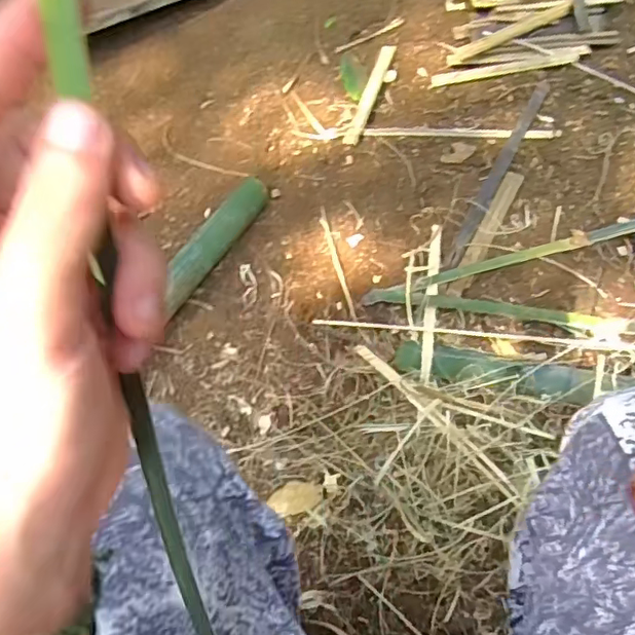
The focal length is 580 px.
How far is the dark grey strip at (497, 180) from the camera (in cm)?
97.7
